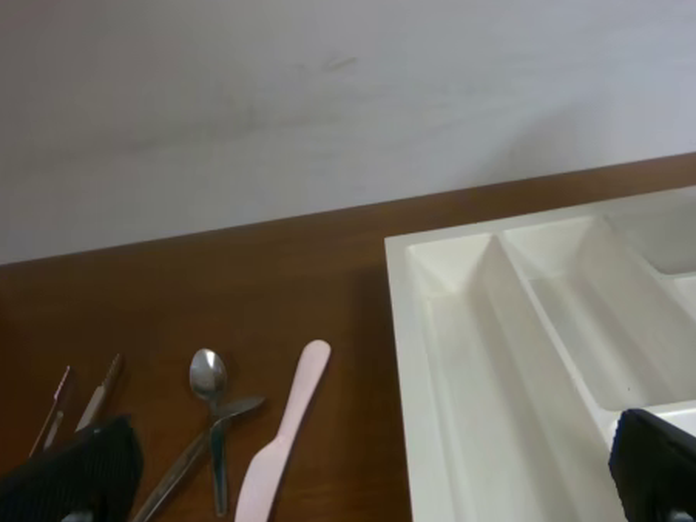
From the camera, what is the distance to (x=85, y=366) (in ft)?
1.462

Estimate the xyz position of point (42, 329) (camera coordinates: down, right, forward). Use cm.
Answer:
(6.9, -30.4, 51.7)

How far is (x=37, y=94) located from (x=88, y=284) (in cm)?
22.2

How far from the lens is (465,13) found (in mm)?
522

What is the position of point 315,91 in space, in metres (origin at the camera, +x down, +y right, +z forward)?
(-0.190, -0.036, 0.567)

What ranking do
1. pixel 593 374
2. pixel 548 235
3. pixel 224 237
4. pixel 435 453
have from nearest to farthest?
pixel 435 453
pixel 593 374
pixel 548 235
pixel 224 237

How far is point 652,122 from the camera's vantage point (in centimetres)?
56.2

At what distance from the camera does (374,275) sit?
478 millimetres

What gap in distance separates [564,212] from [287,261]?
0.280m

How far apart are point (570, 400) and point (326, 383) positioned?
6.63 inches

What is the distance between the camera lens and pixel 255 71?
0.561 m

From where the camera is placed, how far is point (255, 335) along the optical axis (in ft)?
1.416

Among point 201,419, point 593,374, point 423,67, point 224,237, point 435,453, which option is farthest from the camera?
point 224,237

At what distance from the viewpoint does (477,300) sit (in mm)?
408

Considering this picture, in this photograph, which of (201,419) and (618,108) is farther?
(618,108)

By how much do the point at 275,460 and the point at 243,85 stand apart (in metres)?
0.417

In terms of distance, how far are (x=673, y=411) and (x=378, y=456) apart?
0.525 feet

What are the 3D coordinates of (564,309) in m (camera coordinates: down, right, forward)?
(0.038, 0.167, 0.376)

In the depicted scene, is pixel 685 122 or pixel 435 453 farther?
pixel 685 122

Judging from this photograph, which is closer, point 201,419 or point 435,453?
point 435,453

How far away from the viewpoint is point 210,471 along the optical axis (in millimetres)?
316

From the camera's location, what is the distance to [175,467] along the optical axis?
0.323 metres

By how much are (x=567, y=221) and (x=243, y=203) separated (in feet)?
1.280
